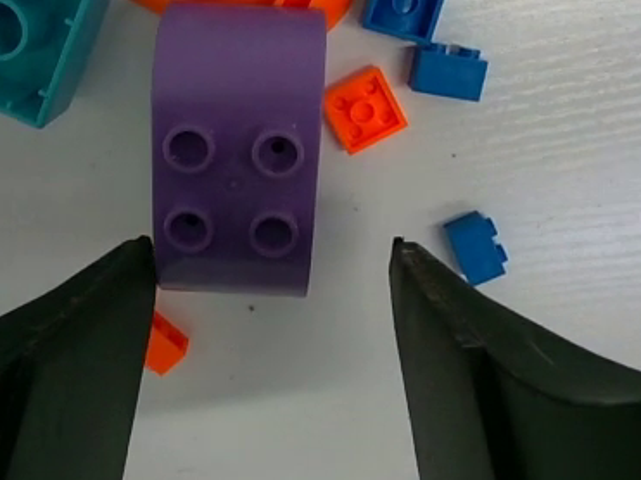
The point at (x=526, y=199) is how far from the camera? Approximately 173 millimeters.
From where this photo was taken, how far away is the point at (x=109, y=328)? 118 millimeters.
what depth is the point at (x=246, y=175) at Roughly 126 millimeters from the viewpoint.
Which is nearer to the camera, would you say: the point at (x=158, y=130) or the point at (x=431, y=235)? The point at (x=158, y=130) is nearer the lens.
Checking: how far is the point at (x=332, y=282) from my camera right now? It's 181 millimeters away.
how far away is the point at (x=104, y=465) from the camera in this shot It's 116 millimeters away.
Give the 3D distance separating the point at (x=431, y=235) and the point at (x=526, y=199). Roughly 26 millimeters in a straight line.
